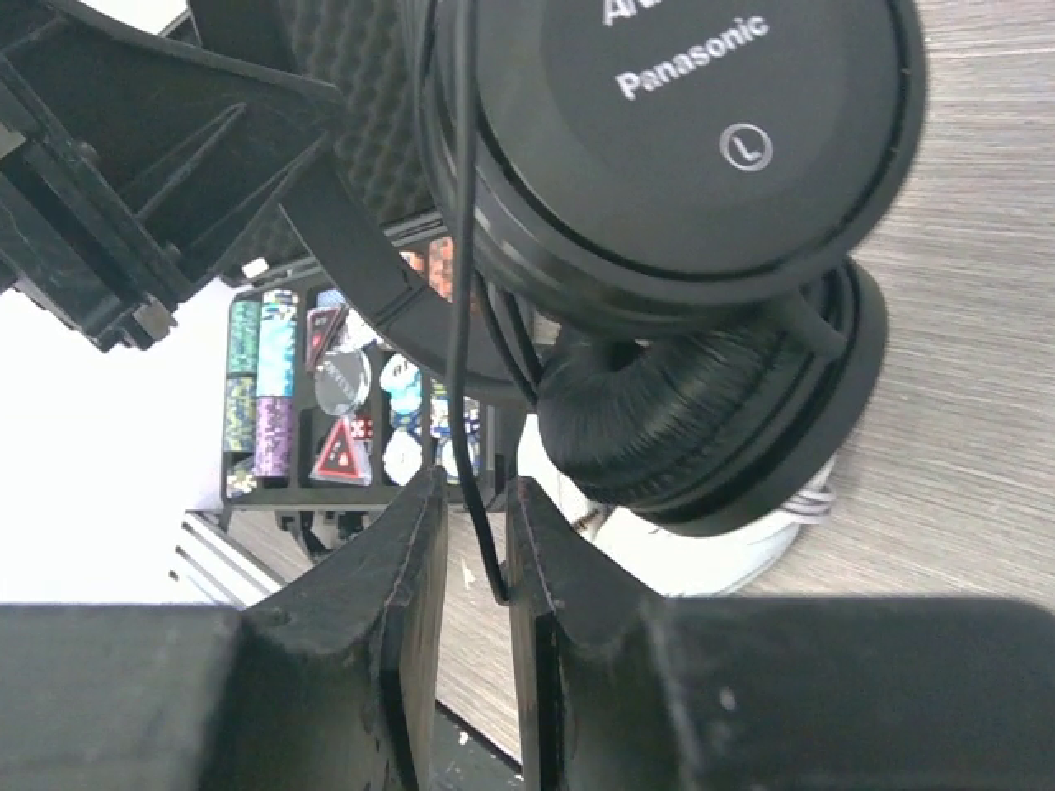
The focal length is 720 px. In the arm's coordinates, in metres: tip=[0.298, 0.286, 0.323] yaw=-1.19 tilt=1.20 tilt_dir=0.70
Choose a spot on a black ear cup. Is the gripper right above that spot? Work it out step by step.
Black ear cup: pixel (731, 407)
Spot straight below the gripper: (840, 531)
Offset right in the image ≈ 0.057 m (measured parallel to the ground, though from here the point appears left of the landing spot)
Offset up in the image ≈ 0.010 m
Image right, in the arm's axes = (cos(yaw), sin(yaw)) = (cos(-1.19), sin(-1.19)) = (0.372, -0.928)
Image up, in the arm's axes = (-sin(yaw), cos(yaw)) = (0.928, 0.372)
Move = offset right × image right + offset up × image up = 0.057 × (0.372, -0.928) + 0.010 × (0.928, 0.372) = (0.030, -0.049) m
Goal = tip + move = (0.298, 0.286) + (0.030, -0.049) = (0.328, 0.237) m
Length of the move = √(0.030² + (-0.049)²) = 0.057 m
Lined up (within 0.02 m)? 0.057 ≥ 0.02, so no
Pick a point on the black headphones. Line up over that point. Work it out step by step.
Black headphones: pixel (703, 124)
Spot straight below the gripper: (840, 531)
Offset right in the image ≈ 0.067 m (measured parallel to the ground, though from here the point appears left of the landing spot)
Offset up in the image ≈ 0.040 m
Image right, in the arm's axes = (cos(yaw), sin(yaw)) = (cos(-1.19), sin(-1.19)) = (0.372, -0.928)
Image up, in the arm's axes = (-sin(yaw), cos(yaw)) = (0.928, 0.372)
Move = offset right × image right + offset up × image up = 0.067 × (0.372, -0.928) + 0.040 × (0.928, 0.372) = (0.062, -0.047) m
Goal = tip + move = (0.298, 0.286) + (0.062, -0.047) = (0.360, 0.239) m
Length of the move = √(0.062² + (-0.047)²) = 0.078 m
Already lined up (within 0.02 m)? 0.078 ≥ 0.02, so no
